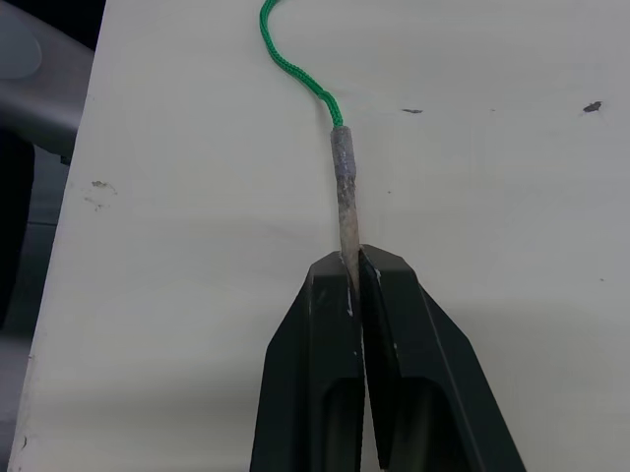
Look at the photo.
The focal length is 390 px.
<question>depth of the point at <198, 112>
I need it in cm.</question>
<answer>11.8</answer>
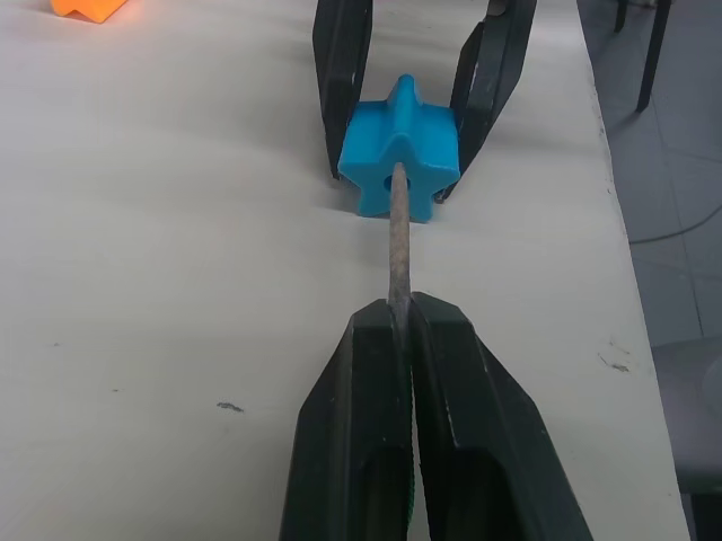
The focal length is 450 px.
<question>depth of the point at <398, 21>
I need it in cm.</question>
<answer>20.4</answer>
